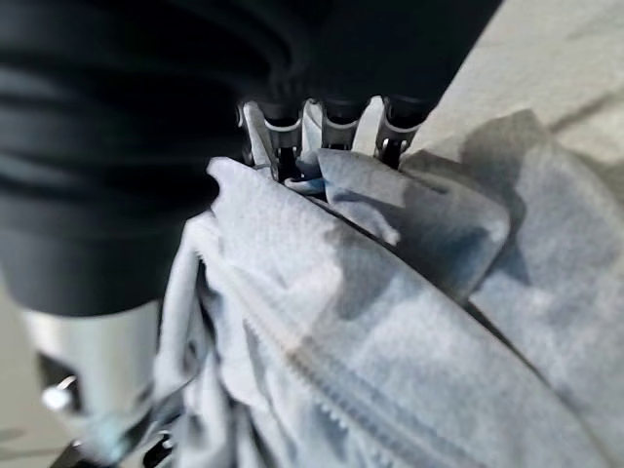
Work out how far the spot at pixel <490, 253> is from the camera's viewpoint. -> ~106 millimeters.
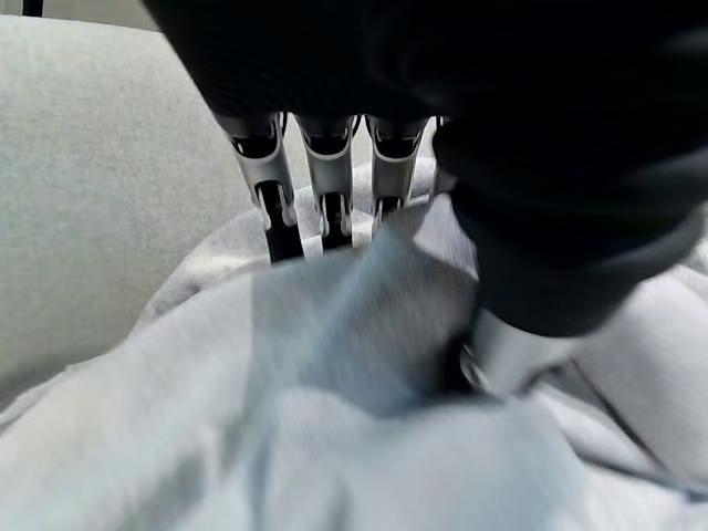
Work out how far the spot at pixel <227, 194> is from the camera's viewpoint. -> ~213 millimeters.
